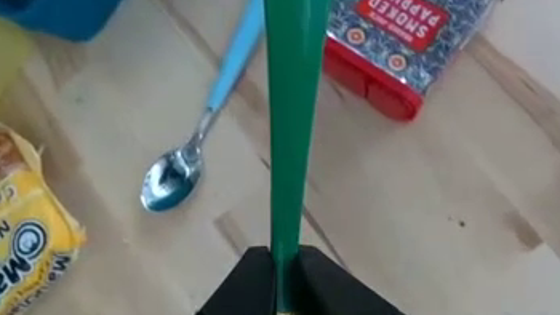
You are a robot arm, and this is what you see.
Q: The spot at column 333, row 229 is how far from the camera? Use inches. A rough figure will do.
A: 11 in
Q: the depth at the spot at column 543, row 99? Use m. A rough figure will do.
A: 0.27 m
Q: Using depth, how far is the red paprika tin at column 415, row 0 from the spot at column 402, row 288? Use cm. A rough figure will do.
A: 14 cm
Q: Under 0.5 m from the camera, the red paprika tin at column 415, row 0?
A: Yes
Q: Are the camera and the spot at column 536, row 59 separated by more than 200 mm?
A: Yes
